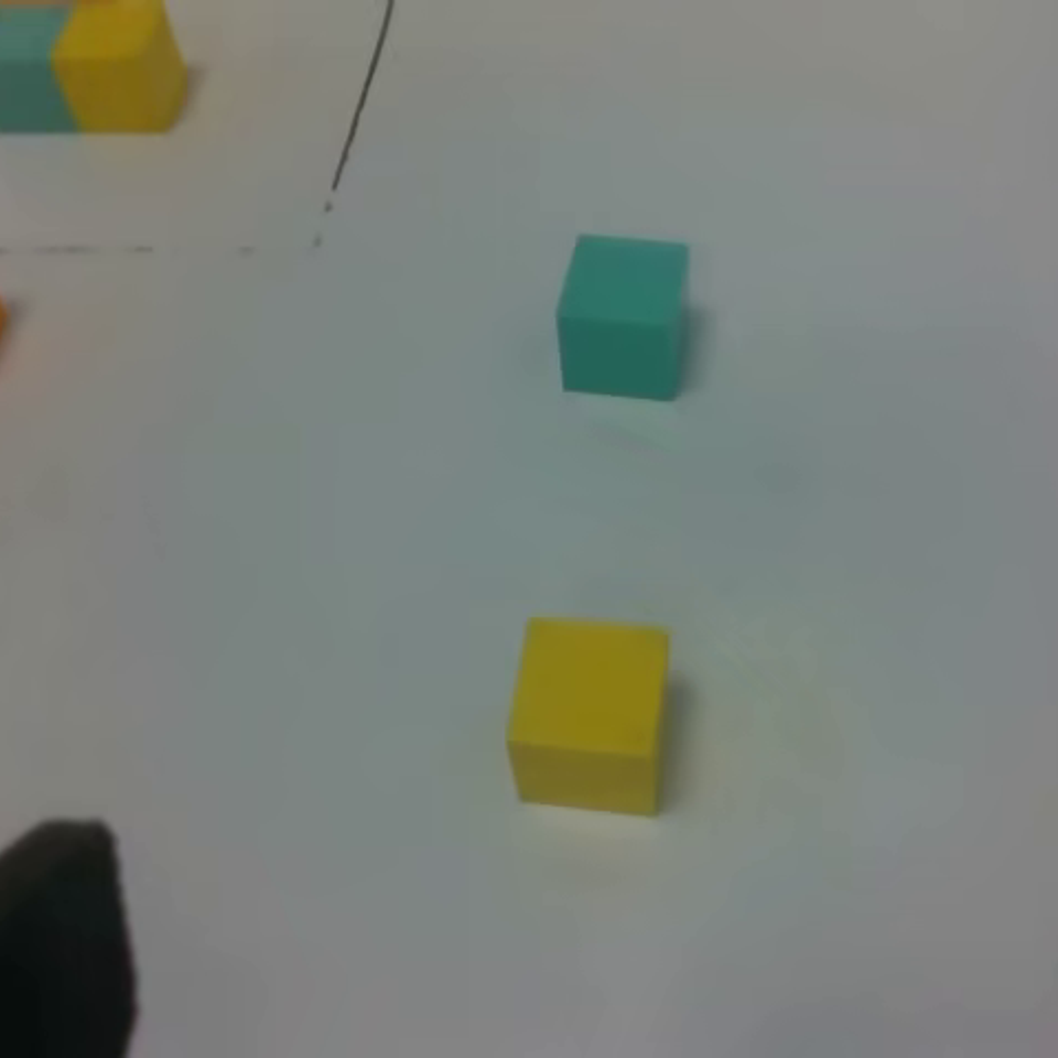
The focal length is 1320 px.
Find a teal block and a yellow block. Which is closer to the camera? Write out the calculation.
Teal block: pixel (620, 318), depth ≈ 40.6 cm
Yellow block: pixel (589, 717), depth ≈ 32.0 cm
Depths: 32.0 < 40.6
Closer: yellow block
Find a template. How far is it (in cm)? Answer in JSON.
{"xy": [73, 62], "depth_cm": 50.7}
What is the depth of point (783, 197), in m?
0.489
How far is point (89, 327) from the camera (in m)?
0.473
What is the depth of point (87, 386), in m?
0.454
